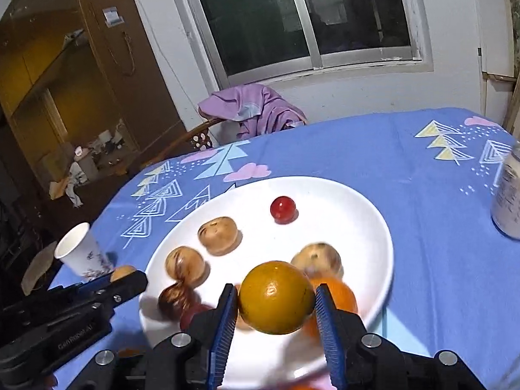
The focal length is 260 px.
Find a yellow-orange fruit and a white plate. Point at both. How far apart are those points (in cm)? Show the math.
Yellow-orange fruit: pixel (275, 302), depth: about 11.3 cm
White plate: pixel (374, 232), depth: about 23.6 cm
Difference in the image plane: about 9.5 cm
Depth difference = 23.6 - 11.3 = 12.3 cm
Straight-line distance = sqrt(difference in the image plane^2 + depth difference^2) = sqrt(9.5^2 + 12.3^2) = 15.5 cm
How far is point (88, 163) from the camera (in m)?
1.057
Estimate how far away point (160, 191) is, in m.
0.505
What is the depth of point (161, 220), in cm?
41.7
